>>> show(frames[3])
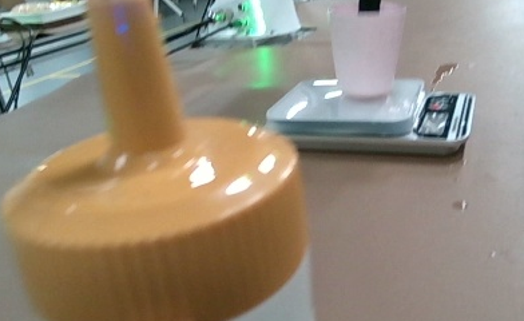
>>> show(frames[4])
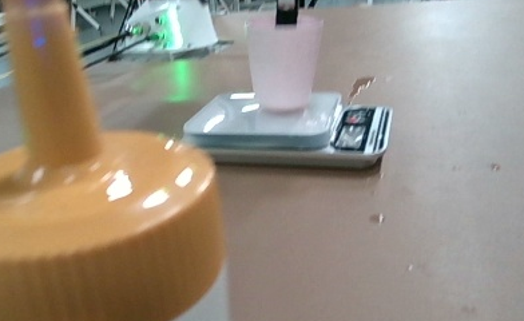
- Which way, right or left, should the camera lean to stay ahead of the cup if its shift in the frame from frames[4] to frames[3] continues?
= right
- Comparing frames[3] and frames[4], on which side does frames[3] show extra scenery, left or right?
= left
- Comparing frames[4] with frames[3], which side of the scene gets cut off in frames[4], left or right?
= left
